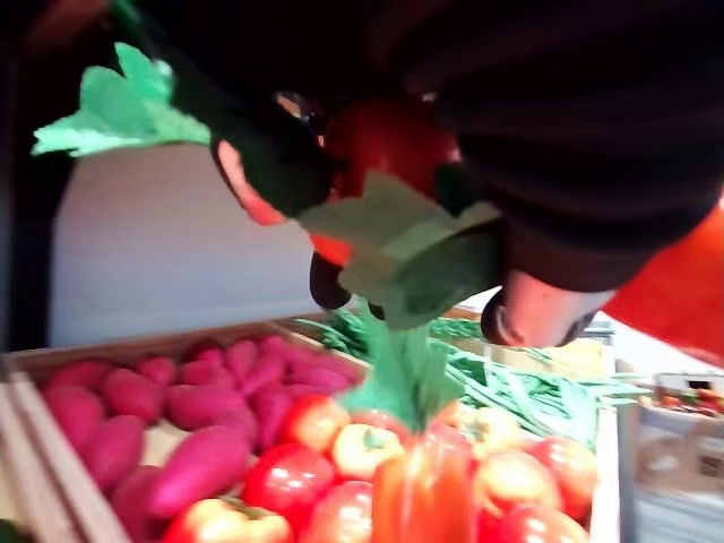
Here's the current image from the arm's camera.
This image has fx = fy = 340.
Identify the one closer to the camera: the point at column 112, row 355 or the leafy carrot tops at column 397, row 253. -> The leafy carrot tops at column 397, row 253.
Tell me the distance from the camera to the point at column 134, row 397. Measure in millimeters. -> 321 mm.
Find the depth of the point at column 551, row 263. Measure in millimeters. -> 68 mm.
